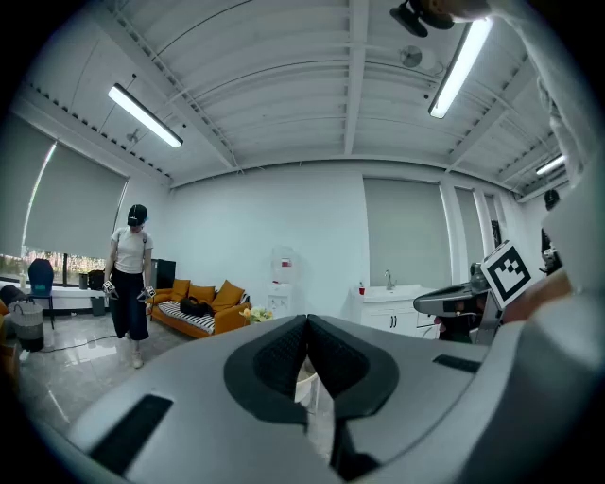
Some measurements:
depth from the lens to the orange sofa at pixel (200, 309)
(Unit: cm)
146.0

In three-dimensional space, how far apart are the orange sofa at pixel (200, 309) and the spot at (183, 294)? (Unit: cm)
76.8

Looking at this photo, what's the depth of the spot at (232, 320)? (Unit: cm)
142.6

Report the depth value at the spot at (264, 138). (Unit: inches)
70.5

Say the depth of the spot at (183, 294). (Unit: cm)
184.0

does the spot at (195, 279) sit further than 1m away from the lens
Yep

